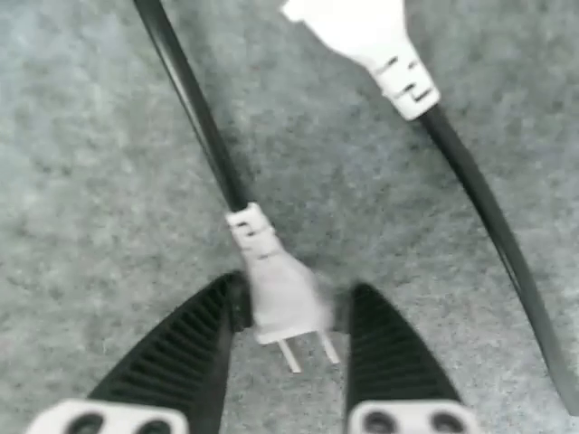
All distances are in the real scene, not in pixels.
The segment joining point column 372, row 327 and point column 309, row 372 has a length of 0.047 metres.
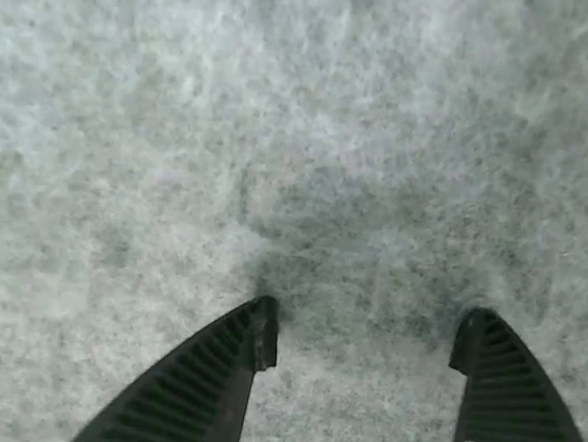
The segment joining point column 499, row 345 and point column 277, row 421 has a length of 0.062 metres.
